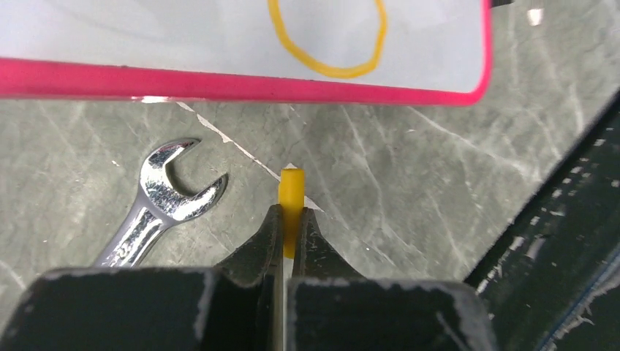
| camera-to-point at (157,163) distance | 17.3 cm |
| camera-to-point at (522,234) distance | 20.0 cm |
| the point at (561,325) ↔ the point at (555,190) distance | 8.9 cm |
| the point at (157,163) → the point at (522,234) length | 22.6 cm |
